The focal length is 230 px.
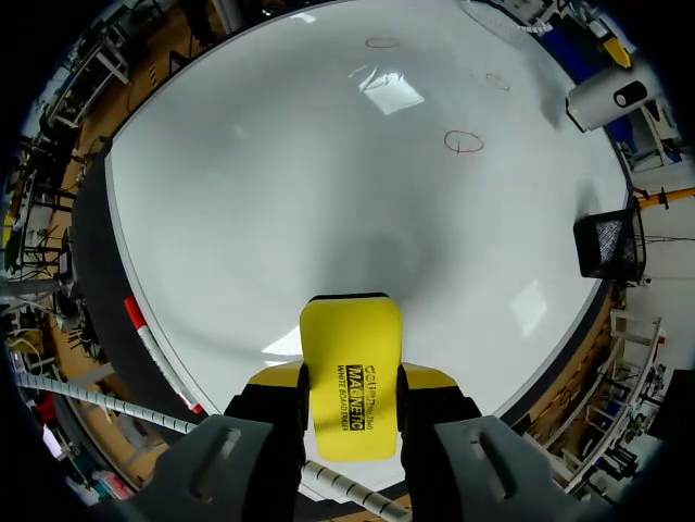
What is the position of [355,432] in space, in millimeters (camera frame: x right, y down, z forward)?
(1, 82, 92)

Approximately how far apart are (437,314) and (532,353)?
14.4cm

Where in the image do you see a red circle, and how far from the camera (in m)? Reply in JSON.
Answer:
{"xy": [464, 141], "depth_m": 0.174}

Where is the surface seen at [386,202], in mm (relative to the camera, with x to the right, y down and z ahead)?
(25, -49, 170)

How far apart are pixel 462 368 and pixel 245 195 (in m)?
0.238

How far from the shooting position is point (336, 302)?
101 millimetres

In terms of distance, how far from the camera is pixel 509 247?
0.177 m

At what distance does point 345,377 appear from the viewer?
95 millimetres

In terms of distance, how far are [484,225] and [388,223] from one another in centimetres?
8.9

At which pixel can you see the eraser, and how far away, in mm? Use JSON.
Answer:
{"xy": [350, 375], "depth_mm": 95}

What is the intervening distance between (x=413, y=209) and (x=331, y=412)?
5.91 inches

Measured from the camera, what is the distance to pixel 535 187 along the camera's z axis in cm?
18.0

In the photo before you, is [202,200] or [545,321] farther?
[545,321]

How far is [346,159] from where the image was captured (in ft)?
0.554

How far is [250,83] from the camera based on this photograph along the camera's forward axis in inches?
6.40

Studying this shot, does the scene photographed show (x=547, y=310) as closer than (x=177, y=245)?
No

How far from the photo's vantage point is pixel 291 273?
16.7cm

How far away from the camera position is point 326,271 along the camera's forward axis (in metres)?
0.168
